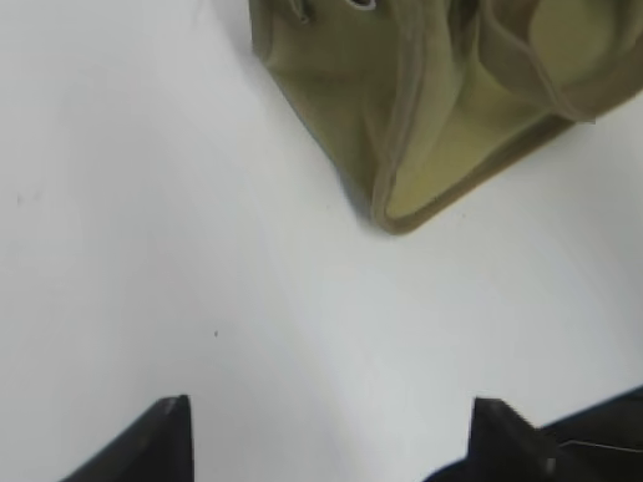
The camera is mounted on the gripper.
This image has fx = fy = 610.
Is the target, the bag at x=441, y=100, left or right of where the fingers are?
Right.
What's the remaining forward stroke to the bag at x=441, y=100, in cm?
17.0 cm.
